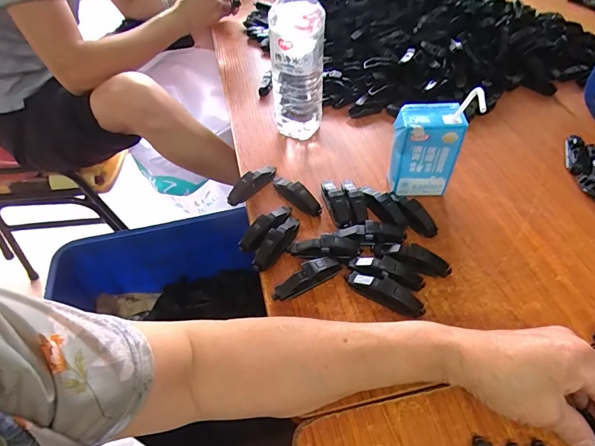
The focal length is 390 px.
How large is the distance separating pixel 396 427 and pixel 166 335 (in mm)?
198

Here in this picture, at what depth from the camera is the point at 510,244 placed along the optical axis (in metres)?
0.435

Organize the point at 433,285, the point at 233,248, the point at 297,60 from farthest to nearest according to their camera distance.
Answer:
the point at 233,248 → the point at 297,60 → the point at 433,285

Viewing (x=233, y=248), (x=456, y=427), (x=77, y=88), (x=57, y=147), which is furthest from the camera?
(x=233, y=248)

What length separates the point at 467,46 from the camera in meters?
0.636

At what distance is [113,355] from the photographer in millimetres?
243

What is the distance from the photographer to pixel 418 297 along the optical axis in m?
0.391

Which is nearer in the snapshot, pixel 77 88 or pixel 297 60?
pixel 297 60

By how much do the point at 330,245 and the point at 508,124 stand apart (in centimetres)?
37.6

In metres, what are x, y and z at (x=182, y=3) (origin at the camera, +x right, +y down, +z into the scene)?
(-0.205, -0.393, 0.694)

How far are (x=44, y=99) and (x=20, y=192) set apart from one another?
0.311 metres

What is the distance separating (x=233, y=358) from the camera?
29.7 cm

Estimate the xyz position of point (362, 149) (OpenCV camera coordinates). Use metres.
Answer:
(0.093, -0.106, 0.556)

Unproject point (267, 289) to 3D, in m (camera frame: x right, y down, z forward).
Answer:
(-0.031, 0.069, 0.402)

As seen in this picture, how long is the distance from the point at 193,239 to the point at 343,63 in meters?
0.510

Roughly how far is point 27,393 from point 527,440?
1.133 feet

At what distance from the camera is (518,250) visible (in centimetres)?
42.9

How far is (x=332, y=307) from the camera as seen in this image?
38.8cm

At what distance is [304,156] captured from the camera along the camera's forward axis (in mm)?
551

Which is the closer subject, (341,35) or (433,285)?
(433,285)

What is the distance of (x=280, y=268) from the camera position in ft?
1.372

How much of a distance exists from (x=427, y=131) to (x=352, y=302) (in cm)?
19.7

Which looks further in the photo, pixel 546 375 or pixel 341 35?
pixel 341 35
